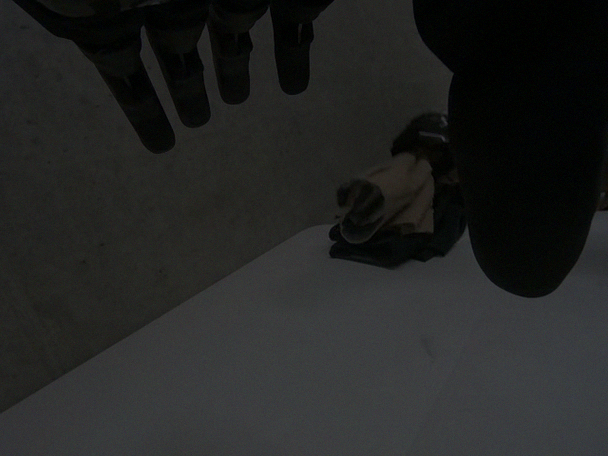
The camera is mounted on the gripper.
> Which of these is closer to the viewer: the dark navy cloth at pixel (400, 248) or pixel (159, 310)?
dark navy cloth at pixel (400, 248)
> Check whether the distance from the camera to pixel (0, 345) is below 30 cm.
No.
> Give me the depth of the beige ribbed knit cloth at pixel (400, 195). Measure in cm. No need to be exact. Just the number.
57
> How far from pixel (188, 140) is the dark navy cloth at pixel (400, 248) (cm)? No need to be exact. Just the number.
47
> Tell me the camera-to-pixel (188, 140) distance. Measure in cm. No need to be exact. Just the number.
76
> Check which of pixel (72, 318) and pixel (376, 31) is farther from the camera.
pixel (376, 31)
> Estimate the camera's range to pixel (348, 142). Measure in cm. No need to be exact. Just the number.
117
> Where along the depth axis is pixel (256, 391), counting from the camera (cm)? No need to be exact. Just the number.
41
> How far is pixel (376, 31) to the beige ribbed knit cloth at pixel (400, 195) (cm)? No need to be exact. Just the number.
98
